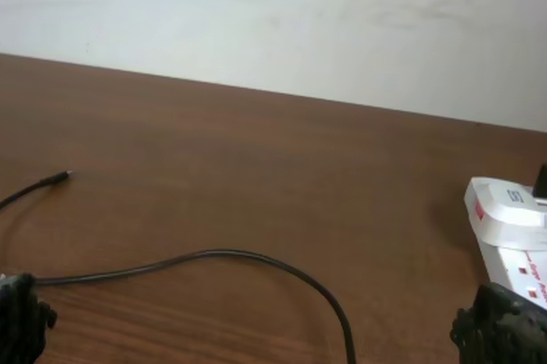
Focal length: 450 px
Along the approach axis only, how far from the fingertips to the white adapter located at <526, 206>, in cm?
21.5 cm

If you want to line up with the white adapter located at <526, 206>, is it a left or a right move?
right

